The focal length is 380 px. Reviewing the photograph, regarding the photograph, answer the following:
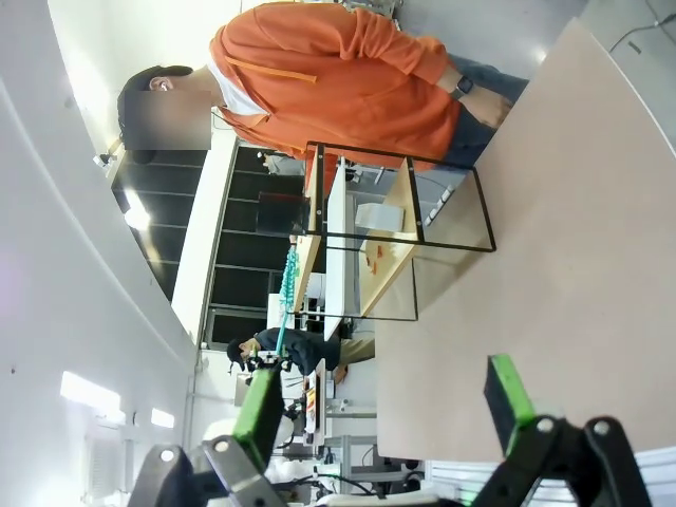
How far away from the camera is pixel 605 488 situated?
0.073m

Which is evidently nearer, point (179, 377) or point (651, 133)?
point (651, 133)

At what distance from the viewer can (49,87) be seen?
142.0 cm

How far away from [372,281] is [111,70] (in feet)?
17.421

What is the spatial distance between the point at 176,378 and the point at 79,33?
461.1 centimetres

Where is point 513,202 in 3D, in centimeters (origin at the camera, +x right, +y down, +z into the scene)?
(31.0, -10.3, 61.8)

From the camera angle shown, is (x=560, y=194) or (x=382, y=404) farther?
(x=382, y=404)

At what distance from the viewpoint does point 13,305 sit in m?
1.407

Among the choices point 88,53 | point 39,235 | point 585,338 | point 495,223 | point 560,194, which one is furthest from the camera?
point 88,53

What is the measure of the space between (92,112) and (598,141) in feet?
17.823

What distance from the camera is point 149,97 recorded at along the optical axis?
83.6cm

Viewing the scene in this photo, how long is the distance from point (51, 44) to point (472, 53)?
2.674 metres

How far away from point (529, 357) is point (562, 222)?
21.6cm

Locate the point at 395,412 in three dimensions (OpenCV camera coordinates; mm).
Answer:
(175, 465, 1094)

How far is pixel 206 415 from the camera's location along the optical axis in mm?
5234

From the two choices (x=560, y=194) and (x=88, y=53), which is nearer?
(x=560, y=194)

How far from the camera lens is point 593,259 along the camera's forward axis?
0.422 meters

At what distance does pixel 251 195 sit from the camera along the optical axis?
6.186 m

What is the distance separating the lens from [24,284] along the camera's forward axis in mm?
1506

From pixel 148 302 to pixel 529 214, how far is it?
370.8cm

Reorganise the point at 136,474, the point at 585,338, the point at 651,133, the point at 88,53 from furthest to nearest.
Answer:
the point at 88,53 > the point at 136,474 > the point at 585,338 > the point at 651,133

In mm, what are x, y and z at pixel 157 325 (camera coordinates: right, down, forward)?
(-1965, 707, 3779)

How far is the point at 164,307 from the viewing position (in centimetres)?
398.8
